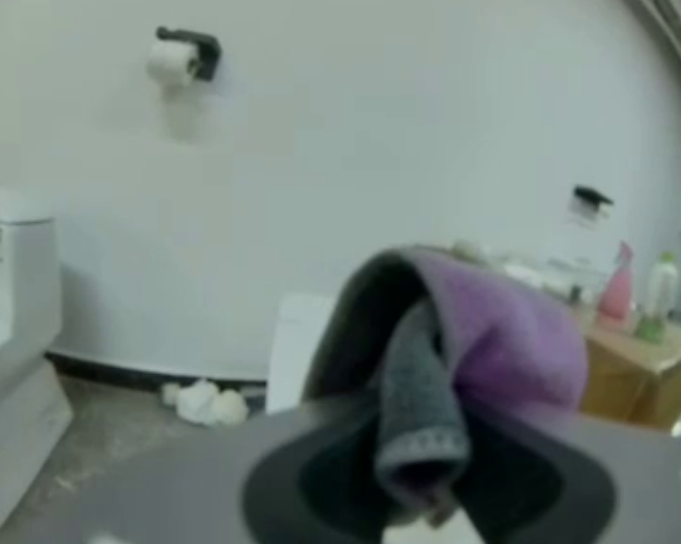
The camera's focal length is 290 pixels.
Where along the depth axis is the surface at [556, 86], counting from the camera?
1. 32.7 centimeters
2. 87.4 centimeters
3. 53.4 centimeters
2
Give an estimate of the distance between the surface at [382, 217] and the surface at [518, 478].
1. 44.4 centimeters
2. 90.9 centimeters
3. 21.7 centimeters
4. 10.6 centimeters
2
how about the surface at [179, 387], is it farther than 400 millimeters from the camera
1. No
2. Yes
2
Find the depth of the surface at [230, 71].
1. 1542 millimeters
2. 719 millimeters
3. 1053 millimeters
2
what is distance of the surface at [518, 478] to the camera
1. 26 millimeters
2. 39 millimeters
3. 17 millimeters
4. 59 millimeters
4
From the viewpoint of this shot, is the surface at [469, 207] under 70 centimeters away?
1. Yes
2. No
2
